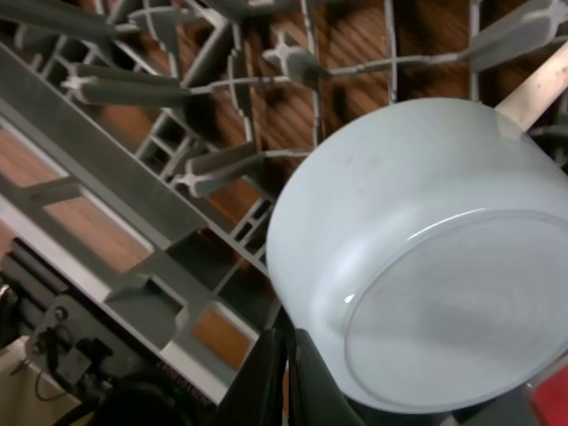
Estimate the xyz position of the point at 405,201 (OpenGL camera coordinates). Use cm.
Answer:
(3.2, 0.3, -10.0)

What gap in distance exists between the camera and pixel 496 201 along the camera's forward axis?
96 mm

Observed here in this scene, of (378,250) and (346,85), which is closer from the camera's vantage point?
(378,250)

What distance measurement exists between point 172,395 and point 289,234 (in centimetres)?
17.4

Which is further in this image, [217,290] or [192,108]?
[192,108]

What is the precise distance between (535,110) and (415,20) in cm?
7.4

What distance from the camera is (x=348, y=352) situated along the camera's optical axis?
11.5cm

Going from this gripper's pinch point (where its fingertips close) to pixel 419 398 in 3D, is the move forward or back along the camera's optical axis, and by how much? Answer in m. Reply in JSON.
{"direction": "forward", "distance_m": 0.034}

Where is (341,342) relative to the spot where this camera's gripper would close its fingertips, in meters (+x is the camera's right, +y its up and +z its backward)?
(0.017, -0.004, -0.017)

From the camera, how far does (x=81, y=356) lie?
262mm

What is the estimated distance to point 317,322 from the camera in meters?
0.113

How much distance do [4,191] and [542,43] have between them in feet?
0.616

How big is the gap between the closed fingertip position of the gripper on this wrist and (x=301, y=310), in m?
0.027

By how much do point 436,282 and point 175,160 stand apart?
6.20 inches

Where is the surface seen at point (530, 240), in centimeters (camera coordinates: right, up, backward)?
(6.7, -0.8, -10.3)

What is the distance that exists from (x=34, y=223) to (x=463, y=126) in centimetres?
15.2

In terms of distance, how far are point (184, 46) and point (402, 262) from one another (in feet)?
0.548

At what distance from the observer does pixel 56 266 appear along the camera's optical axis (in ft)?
0.476

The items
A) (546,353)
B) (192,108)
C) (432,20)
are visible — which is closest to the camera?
(546,353)

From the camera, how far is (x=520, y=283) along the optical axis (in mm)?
109

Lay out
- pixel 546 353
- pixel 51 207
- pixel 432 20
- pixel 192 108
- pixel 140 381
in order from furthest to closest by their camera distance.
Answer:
pixel 140 381 > pixel 192 108 > pixel 432 20 > pixel 51 207 > pixel 546 353

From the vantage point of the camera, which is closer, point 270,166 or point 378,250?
point 378,250

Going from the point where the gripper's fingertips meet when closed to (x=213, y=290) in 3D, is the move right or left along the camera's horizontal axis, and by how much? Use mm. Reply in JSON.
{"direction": "left", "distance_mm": 34}

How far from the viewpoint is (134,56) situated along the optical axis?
0.203 meters

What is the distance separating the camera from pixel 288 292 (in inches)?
5.12

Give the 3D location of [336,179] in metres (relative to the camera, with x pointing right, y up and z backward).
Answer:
(0.016, 0.010, -0.119)

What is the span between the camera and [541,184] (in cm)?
10.0
